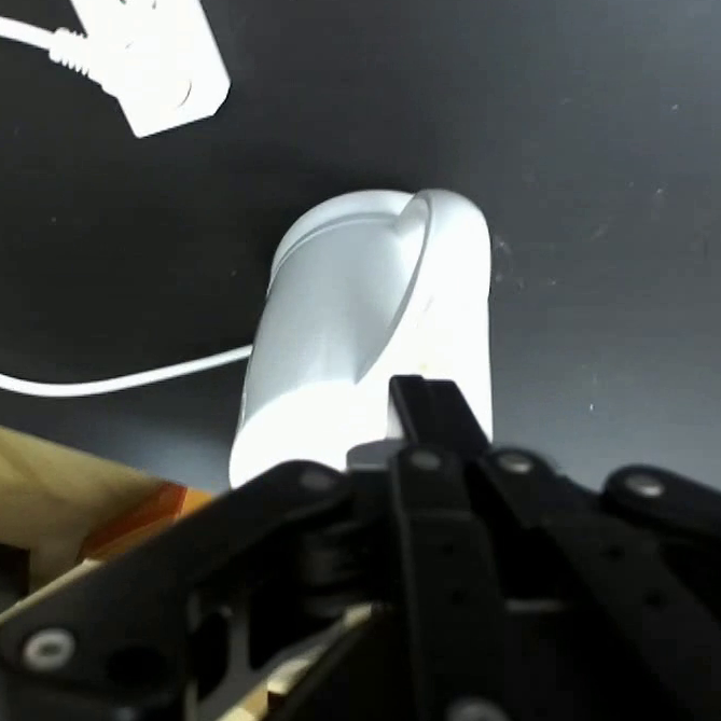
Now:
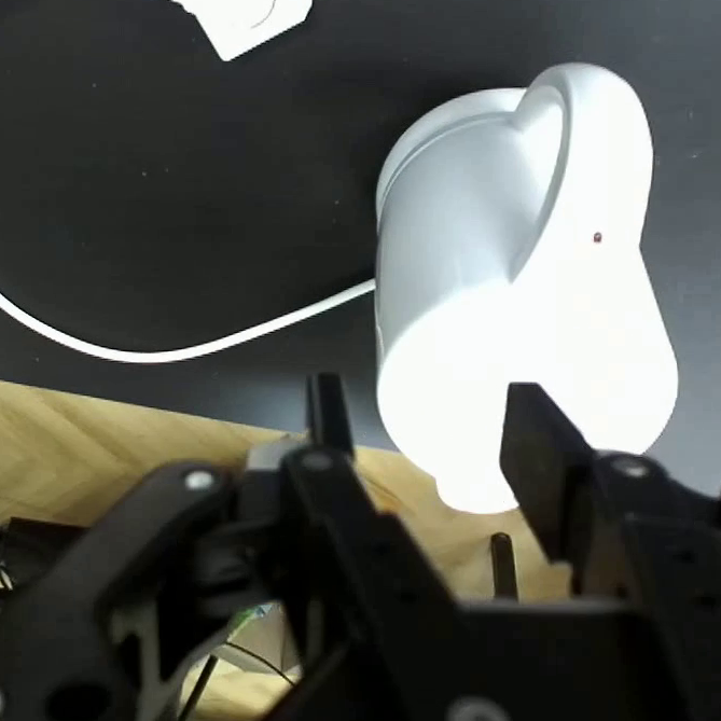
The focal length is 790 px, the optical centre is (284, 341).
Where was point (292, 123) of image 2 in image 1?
[200, 196]
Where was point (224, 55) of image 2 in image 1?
[138, 133]
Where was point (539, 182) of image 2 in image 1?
[399, 292]
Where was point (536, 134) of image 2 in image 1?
[408, 243]
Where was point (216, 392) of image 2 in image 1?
[92, 432]
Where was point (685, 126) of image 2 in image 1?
[548, 255]
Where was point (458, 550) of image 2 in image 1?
hidden
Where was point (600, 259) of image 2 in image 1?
hidden
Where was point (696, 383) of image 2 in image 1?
hidden
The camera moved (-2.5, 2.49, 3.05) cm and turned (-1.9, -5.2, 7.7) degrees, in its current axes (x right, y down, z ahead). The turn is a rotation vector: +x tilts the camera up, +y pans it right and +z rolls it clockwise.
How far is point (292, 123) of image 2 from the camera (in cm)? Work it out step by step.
Same point in image 1: (200, 196)
Lens distortion: small
With the camera's turn undone = (200, 196) rotated by (1.9, 5.2, -7.7) degrees = (251, 178)
Disparity in y = 178 - 123 = 55 px
Pixels from centre = 178 - 341 = -163 px
Depth = (focal length * move down - pixels from centre * move ahead) / disparity = (790 * 2.49 - (-163) * 3.05) / 55 = (1967.1 - (-497.15)) / 55 = 2464.25 / 55 = 44.8 cm
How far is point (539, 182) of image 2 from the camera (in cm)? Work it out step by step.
Same point in image 1: (399, 292)
Lens distortion: small
With the camera's turn undone = (399, 292) rotated by (1.9, 5.2, -7.7) degrees = (464, 244)
Disparity in x = 464 - 539 = -75 px
Pixels from centre = 464 - 284 = 180 px
Depth = (focal length * move right - pixels from centre * move ahead) / disparity = (790 * (-2.5) - 180 * 3.05) / (-75) = (-1975 - 549) / (-75) = -2524 / (-75) = 33.7 cm
